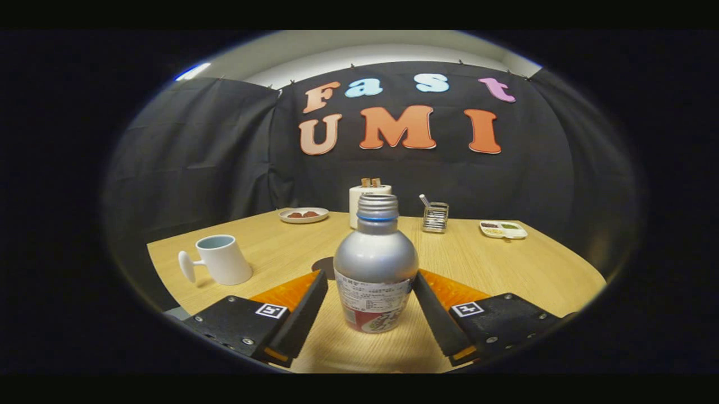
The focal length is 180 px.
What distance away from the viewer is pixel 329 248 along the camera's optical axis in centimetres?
41.3

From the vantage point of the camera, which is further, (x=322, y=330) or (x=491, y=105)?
(x=491, y=105)

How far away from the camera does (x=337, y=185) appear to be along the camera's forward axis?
102.9 centimetres

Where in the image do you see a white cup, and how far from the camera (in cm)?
[223,259], 19.1 cm

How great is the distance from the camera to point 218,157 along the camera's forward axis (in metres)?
0.764

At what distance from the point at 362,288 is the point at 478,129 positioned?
2.979 feet

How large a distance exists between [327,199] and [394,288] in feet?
3.292

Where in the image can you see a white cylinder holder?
[355, 206]

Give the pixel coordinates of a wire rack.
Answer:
(435, 216)

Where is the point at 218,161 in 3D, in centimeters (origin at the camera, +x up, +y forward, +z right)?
(31.4, 77.0, -84.6)

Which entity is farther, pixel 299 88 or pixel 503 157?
pixel 299 88

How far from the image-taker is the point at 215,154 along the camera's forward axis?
2.429ft

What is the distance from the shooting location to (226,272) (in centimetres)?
19.4

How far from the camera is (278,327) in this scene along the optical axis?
0.062 metres

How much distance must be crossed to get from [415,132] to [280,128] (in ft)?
2.883

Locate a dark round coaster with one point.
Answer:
[323, 263]

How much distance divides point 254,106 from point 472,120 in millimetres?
1314

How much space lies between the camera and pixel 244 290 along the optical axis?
0.201 m

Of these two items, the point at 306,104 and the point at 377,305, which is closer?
the point at 377,305

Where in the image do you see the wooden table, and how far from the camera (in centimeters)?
[505, 275], 24.2 centimeters

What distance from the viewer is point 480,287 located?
0.225 meters

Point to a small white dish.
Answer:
(503, 229)

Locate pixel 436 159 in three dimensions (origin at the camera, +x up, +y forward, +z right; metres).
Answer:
(0.269, 0.790, 0.334)
